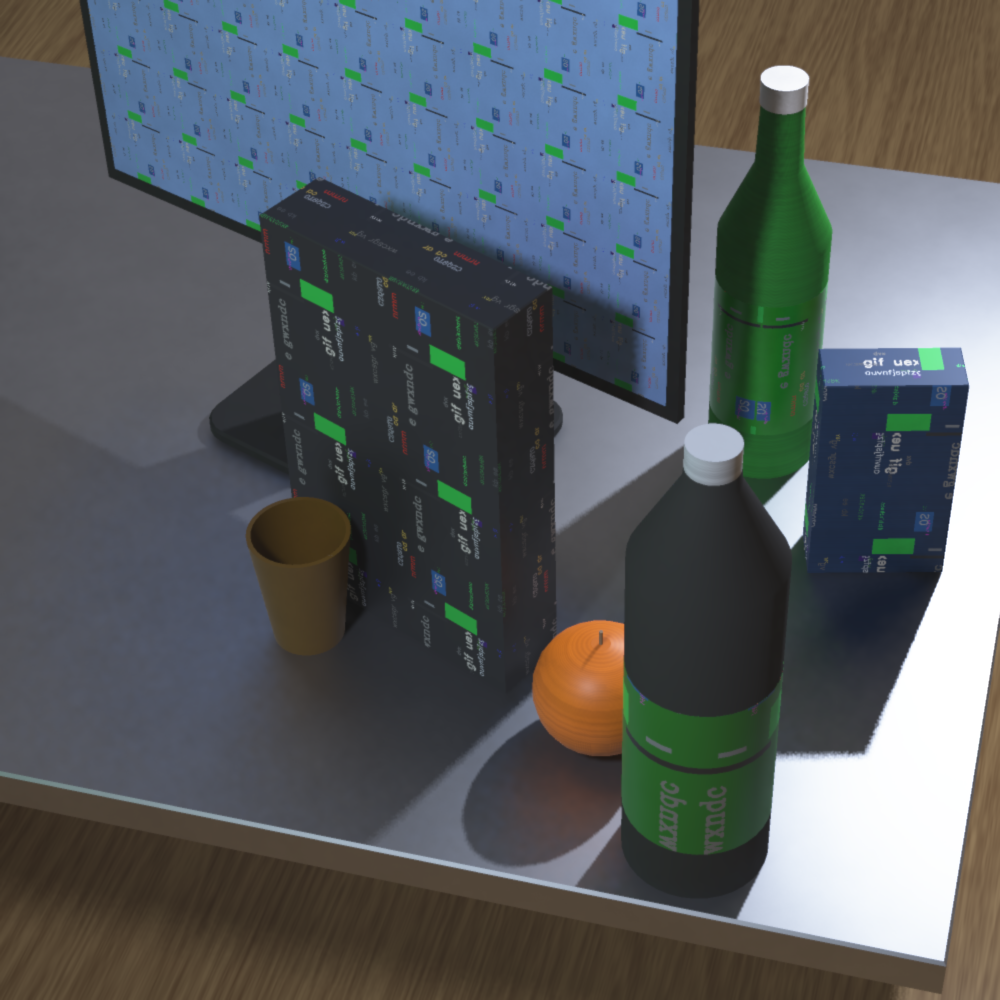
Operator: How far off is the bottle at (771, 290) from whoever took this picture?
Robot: 148 cm.
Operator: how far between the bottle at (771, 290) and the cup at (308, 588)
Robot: 36 cm.
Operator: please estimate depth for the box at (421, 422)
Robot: 134 cm.
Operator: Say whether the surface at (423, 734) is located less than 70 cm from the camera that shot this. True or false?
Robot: False.
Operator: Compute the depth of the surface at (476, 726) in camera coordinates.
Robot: 142 cm.
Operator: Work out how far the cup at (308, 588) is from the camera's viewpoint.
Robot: 142 cm.
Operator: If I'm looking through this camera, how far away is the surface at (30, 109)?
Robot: 198 cm.
